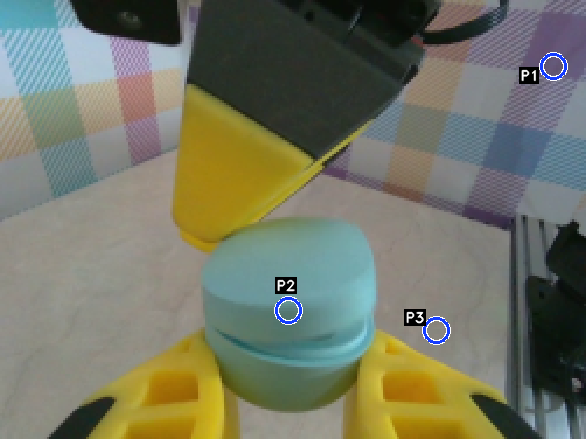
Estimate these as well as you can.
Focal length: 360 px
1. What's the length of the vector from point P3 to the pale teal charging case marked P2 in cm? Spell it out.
Forty-two centimetres.
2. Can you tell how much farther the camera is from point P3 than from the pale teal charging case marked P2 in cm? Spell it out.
Thirty-seven centimetres.
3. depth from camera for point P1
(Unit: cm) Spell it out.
Fifty-eight centimetres.
